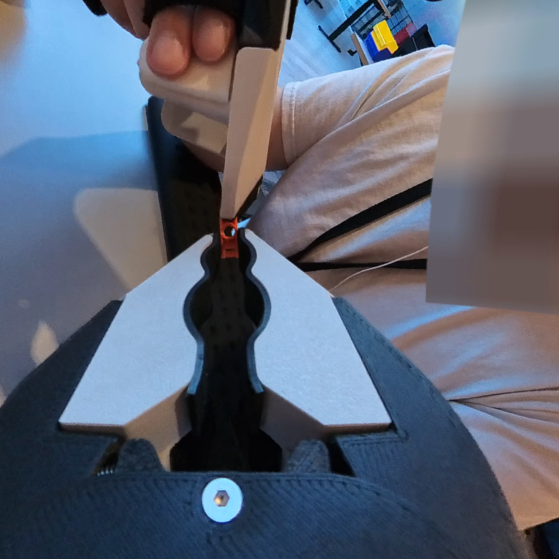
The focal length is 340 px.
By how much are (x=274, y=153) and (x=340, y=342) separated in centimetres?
37.3

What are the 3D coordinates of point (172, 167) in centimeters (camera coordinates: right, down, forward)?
(-13.5, -14.1, 39.6)

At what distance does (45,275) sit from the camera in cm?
25.8

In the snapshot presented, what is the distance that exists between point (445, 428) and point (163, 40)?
0.150 m

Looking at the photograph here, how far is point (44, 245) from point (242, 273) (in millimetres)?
231

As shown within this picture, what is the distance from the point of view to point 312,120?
0.380 metres

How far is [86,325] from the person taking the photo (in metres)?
0.081

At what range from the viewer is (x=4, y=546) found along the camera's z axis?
1.67 inches

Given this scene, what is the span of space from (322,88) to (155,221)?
239mm

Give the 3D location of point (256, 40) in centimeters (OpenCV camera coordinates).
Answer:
(-0.9, -9.0, 12.1)

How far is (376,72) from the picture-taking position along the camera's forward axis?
369mm

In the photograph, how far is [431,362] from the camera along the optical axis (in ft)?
1.046

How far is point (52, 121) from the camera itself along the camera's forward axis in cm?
30.8

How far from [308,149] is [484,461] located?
1.262 feet

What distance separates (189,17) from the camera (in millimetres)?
123

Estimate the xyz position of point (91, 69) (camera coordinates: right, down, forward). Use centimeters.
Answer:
(-23.1, -25.8, 37.0)

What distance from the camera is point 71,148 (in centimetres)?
31.6
